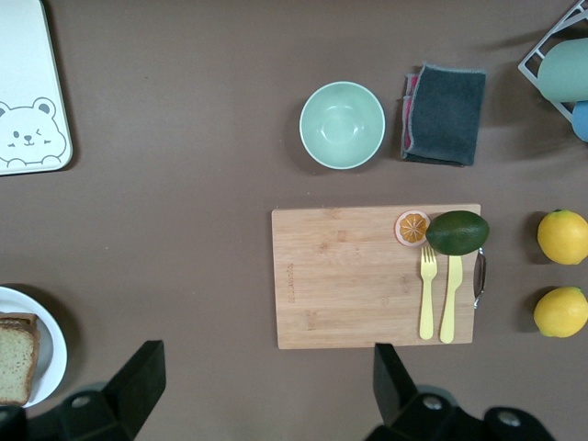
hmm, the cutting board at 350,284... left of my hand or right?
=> Right
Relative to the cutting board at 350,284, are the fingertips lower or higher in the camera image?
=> Lower
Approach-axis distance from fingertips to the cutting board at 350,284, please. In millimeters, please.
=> 409 millimeters
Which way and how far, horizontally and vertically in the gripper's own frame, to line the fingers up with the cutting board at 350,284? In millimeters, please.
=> Right by 103 millimeters; down by 90 millimeters
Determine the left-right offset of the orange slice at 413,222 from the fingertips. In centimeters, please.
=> Right by 19.9 centimeters
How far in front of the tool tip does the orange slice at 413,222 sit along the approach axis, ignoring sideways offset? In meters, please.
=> 0.395 meters
